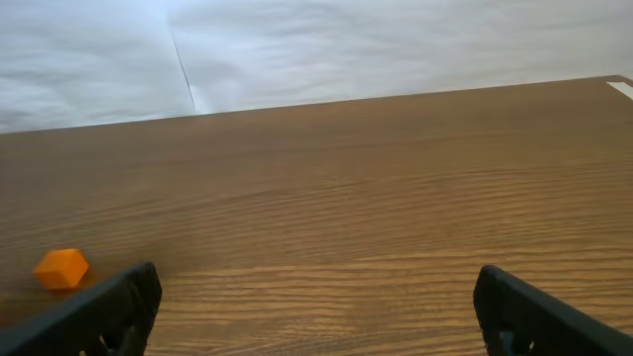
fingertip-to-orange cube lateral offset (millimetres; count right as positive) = -238
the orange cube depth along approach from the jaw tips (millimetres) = 146
